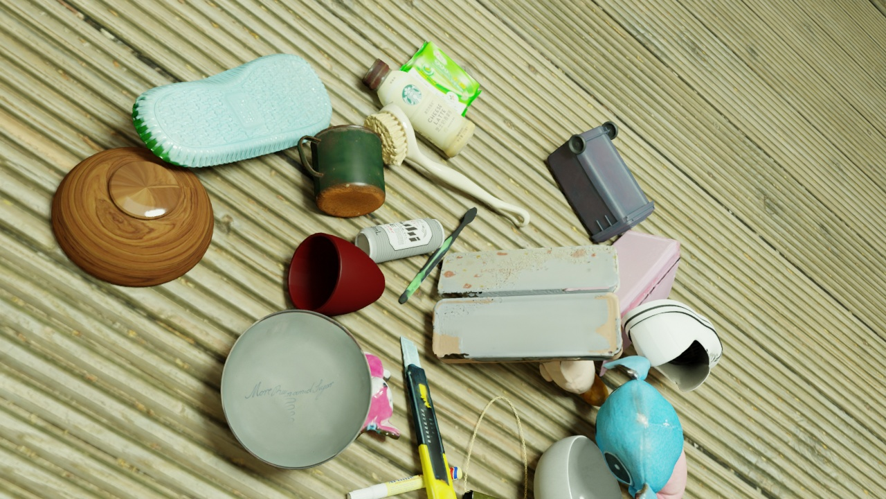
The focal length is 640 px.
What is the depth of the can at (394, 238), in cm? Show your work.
Edges: (354, 244), (443, 227)
True span across the line of sight ≈ 10.9 cm
Apparent span = √((443 - 354)² + (244 - 227)²) = 91 px
Distance = focal length · true span / apparent span = 640 · 10.9 / 91 = 76.7 cm
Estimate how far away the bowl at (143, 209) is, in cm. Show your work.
Edges: (51, 217), (214, 217)
True span across the line of sight ≈ 15.8 cm
Apparent span = 214 - 51 = 163 px
Distance = focal length · true span / apparent span = 640 · 15.8 / 163 = 62.0 cm
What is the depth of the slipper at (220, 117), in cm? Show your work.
Edges: (141, 139), (325, 86)
True span across the line of sight ≈ 21.3 cm
Apparent span = √((325 - 141)² + (139 - 86)²) = 191 px
Distance = focal length · true span / apparent span = 640 · 21.3 / 191 = 71.4 cm
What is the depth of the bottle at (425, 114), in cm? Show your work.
Edges: (370, 66), (467, 142)
True span across the line of sight ≈ 16.7 cm
Apparent span = √((467 - 370)² + (142 - 66)²) = 123 px
Distance = focal length · true span / apparent span = 640 · 16.7 / 123 = 86.9 cm
